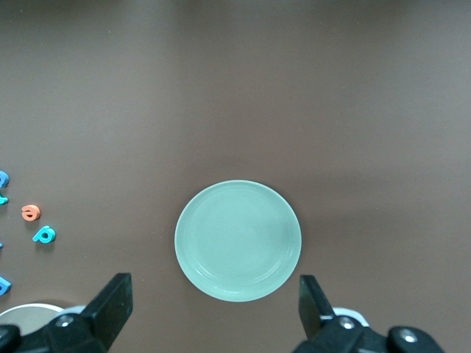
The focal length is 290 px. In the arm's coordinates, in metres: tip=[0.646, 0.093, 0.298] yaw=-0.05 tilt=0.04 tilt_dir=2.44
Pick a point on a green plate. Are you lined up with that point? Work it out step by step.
Green plate: pixel (238, 240)
Where the gripper would land: (234, 197)
Offset right in the picture ≈ 0.004 m
Offset up in the picture ≈ -0.071 m
Picture right, in the arm's axes = (cos(yaw), sin(yaw)) = (cos(-0.05), sin(-0.05)) = (0.999, -0.050)
Picture up, in the arm's axes = (-sin(yaw), cos(yaw)) = (0.050, 0.999)
Move = offset right × picture right + offset up × picture up = 0.004 × (0.999, -0.050) + (-0.071) × (0.050, 0.999) = (0.000, -0.071) m
Target = tip + move = (0.646, 0.093) + (0.000, -0.071) = (0.646, 0.022) m
Length of the move = √(0.000² + (-0.071)²) = 0.071 m
Lined up (within 0.02 m)? 0.071 ≥ 0.02, so no
